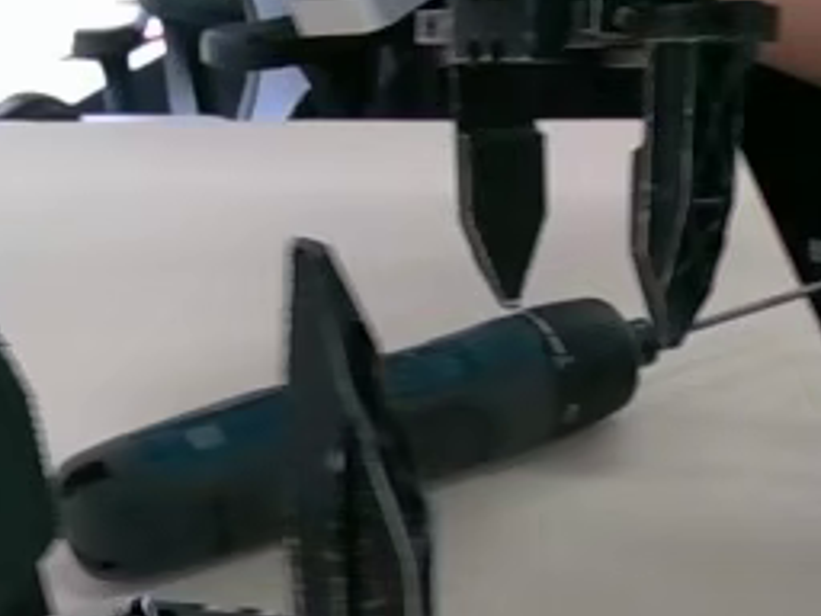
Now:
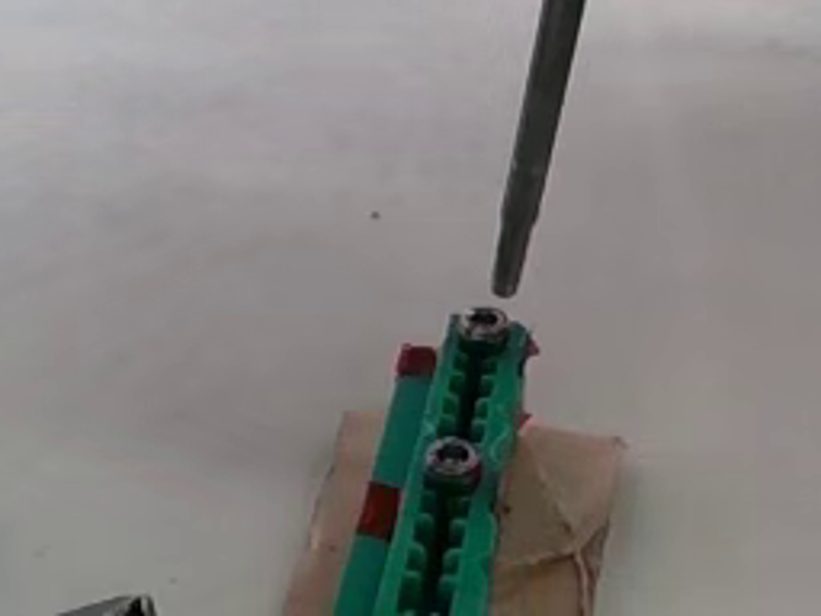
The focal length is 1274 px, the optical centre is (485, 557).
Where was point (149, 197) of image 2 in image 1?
out of view
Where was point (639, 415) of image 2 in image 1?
out of view
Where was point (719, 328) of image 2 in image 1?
out of view
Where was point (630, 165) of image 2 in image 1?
out of view
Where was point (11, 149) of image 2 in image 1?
out of view
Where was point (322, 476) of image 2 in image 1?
out of view
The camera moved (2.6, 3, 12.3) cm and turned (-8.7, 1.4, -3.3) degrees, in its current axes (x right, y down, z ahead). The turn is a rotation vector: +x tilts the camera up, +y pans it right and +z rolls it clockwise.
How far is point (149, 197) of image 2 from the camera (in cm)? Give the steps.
In image 1: out of view, so can't triangulate
Estimated depth ≈ 17.7 cm
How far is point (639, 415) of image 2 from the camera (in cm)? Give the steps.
In image 1: out of view, so can't triangulate
Estimated depth ≈ 14.5 cm
